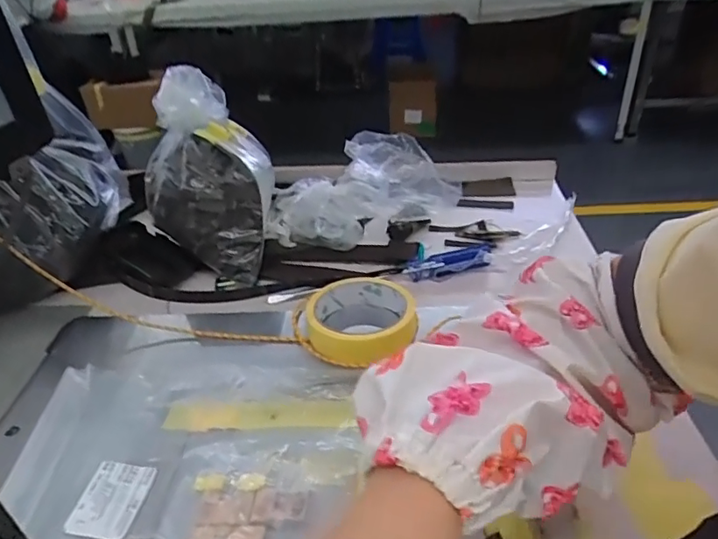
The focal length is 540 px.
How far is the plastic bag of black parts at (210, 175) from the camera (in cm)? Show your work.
Endpoints: (169, 67), (251, 284)
Real size ~ 23.9 cm
Size in pixels = sqrt((251 - 169)**2 + (284 - 67)**2) = 232 px
Depth = focal length * real size / size in pixels = 540 * 23.9 / 232 = 55.6 cm
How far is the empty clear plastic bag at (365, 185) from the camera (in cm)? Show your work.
Endpoints: (269, 231), (435, 165)
Real size ~ 20.3 cm
Size in pixels = sqrt((435 - 269)**2 + (231 - 165)**2) = 179 px
Depth = focal length * real size / size in pixels = 540 * 20.3 / 179 = 61.2 cm
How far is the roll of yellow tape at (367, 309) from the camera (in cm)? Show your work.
Endpoints: (304, 323), (417, 323)
Real size ~ 9.7 cm
Size in pixels = 417 - 304 = 113 px
Depth = focal length * real size / size in pixels = 540 * 9.7 / 113 = 46.4 cm
